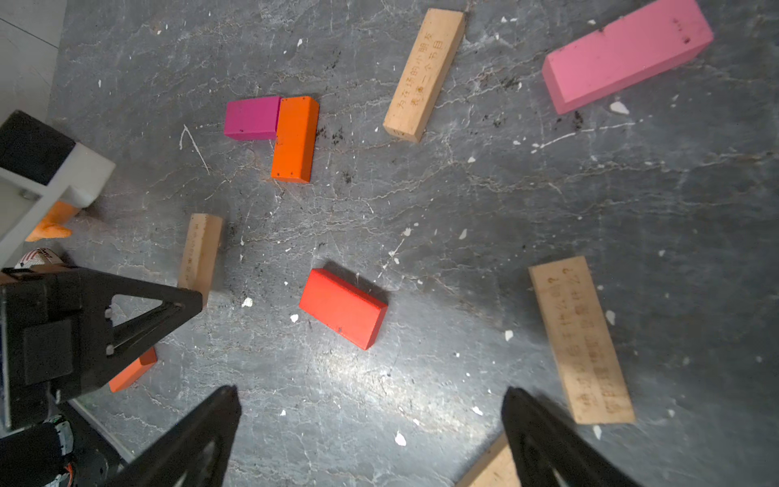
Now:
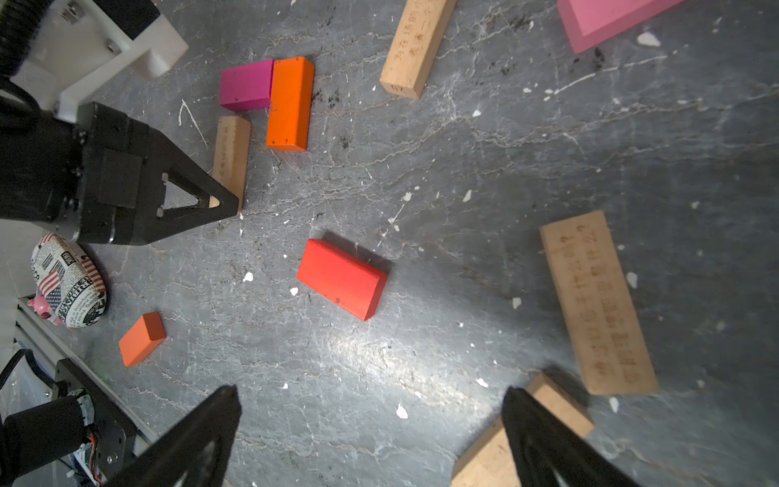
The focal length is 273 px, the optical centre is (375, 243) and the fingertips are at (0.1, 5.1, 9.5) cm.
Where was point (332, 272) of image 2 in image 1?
[334, 301]
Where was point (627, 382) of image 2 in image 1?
[608, 413]
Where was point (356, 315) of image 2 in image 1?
[356, 344]
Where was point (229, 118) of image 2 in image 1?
[232, 146]
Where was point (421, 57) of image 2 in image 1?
[422, 108]
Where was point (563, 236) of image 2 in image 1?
[550, 278]
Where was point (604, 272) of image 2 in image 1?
[587, 311]
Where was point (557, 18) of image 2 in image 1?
[542, 82]
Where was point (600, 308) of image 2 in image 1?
[584, 344]
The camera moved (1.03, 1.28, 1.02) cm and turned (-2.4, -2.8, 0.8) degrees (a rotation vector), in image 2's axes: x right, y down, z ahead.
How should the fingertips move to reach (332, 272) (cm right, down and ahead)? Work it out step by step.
In image 1: (334, 301)
Lens distortion: small
Without the rotation = (334, 301) rotated by (2.4, 2.8, -0.8) degrees = (349, 289)
Parallax in x = 349 - 332 = 17 px
Pixels from centre = 349 - 375 = -26 px
Depth = (focal length * move right - pixels from centre * move ahead) / parallax = (273 * 1.03 - (-26) * 1.02) / 17 = (281.19 - (-26.52)) / 17 = 307.71 / 17 = 18.1 cm
Right of the camera = (x - centre x) * depth / focal length = (332 - 375) * 18.1 / 273 = -2.9 cm
Down from the camera = (y - centre y) * depth / focal length = (272 - 243) * 18.1 / 273 = 1.9 cm
From the fingertips = (right, down, depth) - fingertips = (-2.9, 1.9, 18.1) - (0.1, 5.1, 9.5) = (-3.0, -3.2, 8.6) cm
Would the fingertips close on that exact spot? no
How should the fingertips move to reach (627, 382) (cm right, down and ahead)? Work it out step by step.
In image 1: (608, 413)
Lens distortion: small, but non-square pixels can throw off triangulation
Estimated depth: about 12.0 cm
Right of the camera: about 11.1 cm
Down from the camera: about 5.7 cm
From the fingertips = (right, down, depth) - fingertips = (11.1, 5.7, 12.0) - (0.1, 5.1, 9.5) = (11.0, 0.6, 2.5) cm
Would the fingertips close on that exact spot? no
